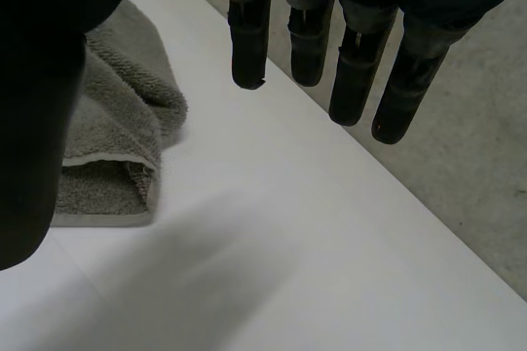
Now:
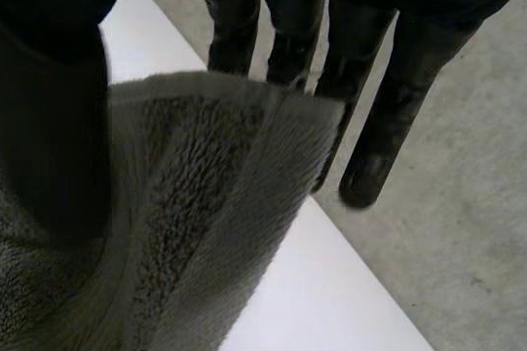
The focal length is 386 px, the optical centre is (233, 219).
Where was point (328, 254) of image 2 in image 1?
[374, 186]
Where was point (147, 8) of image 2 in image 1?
out of view
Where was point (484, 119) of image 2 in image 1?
[515, 34]
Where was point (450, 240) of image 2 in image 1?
[490, 157]
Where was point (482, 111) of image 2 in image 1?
[513, 26]
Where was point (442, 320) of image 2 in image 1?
[489, 233]
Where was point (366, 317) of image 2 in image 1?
[415, 237]
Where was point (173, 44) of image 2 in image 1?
[206, 15]
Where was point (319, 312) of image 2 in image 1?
[370, 235]
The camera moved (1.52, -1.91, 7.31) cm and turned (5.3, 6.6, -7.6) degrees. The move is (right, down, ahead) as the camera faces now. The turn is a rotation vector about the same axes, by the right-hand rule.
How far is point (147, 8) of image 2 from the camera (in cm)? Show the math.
In image 1: out of view, so can't triangulate
Depth by eye ≈ 64.7 cm
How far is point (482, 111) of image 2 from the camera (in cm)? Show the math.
In image 1: (513, 26)
Lens distortion: small
With the camera's turn undone = (513, 26) rotated by (-5.3, -6.6, 7.6) degrees = (460, 112)
Disparity in x = 460 − 482 = -22 px
Pixels from centre = 460 − 233 = 227 px
Depth = (focal length × move right − pixels from centre × move ahead) ÷ disparity = (386 × 1.52 − 227 × 7.31) ÷ (-22) = (586.72 − 1659.37) ÷ (-22) = -1072.65 ÷ (-22) = 48.8 cm
